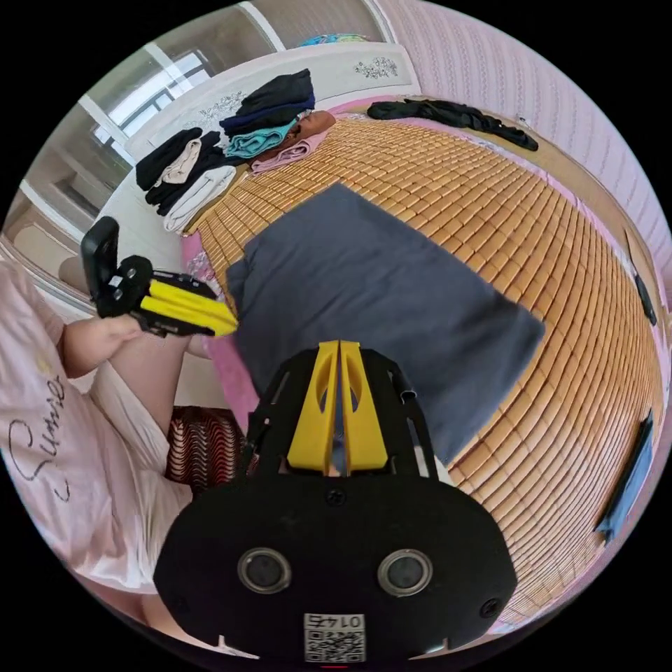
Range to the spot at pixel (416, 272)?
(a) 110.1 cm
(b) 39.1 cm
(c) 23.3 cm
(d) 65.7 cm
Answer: (c) 23.3 cm
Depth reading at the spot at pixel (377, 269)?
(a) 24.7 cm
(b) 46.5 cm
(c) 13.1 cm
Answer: (a) 24.7 cm
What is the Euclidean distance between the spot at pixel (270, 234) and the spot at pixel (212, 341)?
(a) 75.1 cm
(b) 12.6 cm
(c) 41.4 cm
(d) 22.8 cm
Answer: (d) 22.8 cm
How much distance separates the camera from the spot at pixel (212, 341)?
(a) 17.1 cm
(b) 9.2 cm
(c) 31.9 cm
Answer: (c) 31.9 cm
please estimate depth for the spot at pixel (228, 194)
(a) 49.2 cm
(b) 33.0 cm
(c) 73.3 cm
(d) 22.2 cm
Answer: (a) 49.2 cm
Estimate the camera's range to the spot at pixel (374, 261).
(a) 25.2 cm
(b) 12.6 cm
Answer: (a) 25.2 cm
